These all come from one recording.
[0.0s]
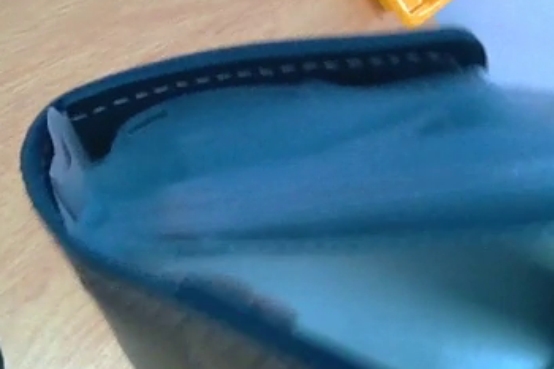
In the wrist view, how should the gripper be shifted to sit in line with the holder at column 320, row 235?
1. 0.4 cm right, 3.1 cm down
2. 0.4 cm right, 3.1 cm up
2
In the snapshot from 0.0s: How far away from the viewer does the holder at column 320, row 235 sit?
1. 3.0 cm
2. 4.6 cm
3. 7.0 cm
3
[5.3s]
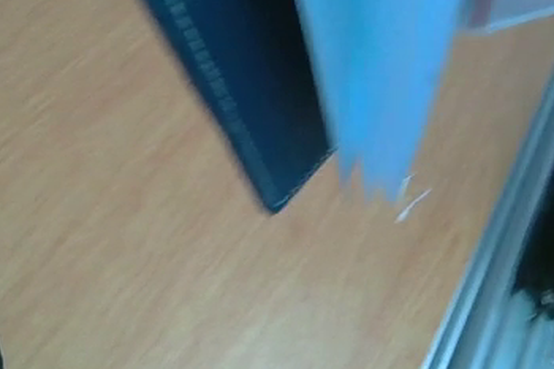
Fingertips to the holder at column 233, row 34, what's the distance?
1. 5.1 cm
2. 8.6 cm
1
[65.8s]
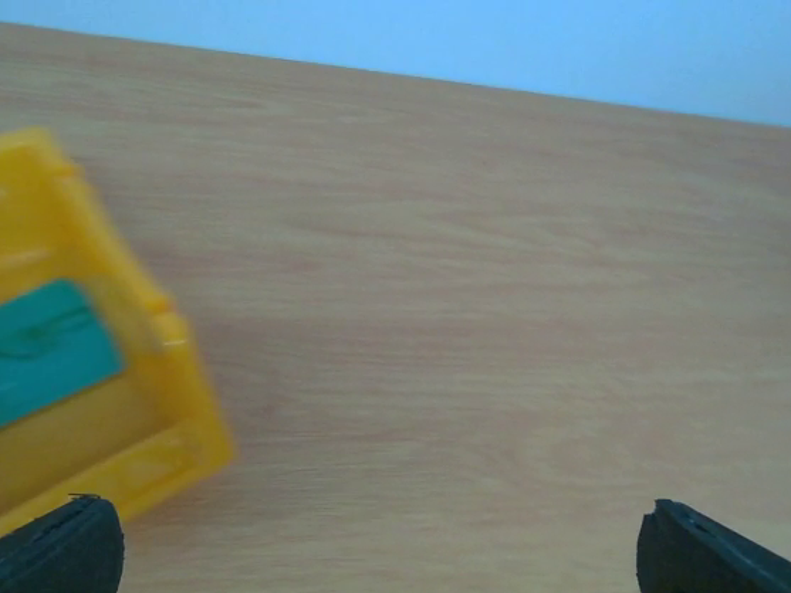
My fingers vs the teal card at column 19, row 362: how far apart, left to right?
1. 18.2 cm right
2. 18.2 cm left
2
